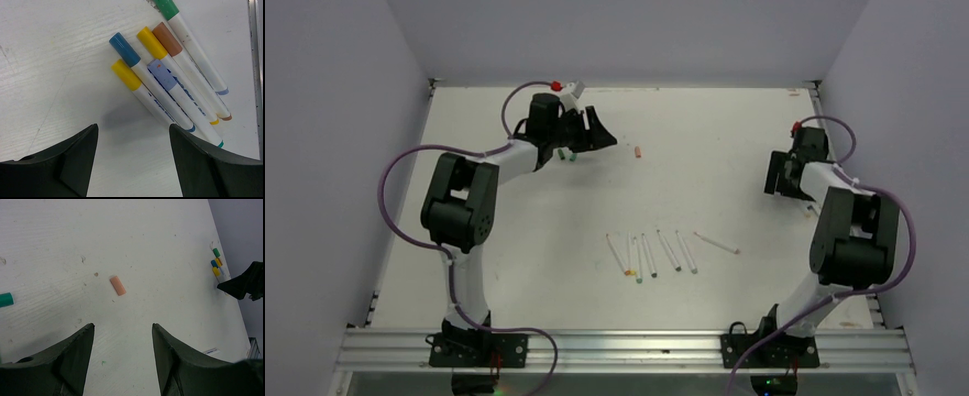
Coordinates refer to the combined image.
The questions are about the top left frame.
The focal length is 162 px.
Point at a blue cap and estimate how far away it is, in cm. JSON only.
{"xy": [124, 49], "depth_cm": 14.0}
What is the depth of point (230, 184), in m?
0.055
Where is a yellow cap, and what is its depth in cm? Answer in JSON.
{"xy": [151, 42], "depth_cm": 14.2}
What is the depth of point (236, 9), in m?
0.152
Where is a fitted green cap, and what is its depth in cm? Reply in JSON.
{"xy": [166, 7], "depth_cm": 13.7}
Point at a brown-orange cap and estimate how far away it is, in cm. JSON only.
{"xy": [166, 39], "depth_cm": 14.3}
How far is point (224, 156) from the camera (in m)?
0.075
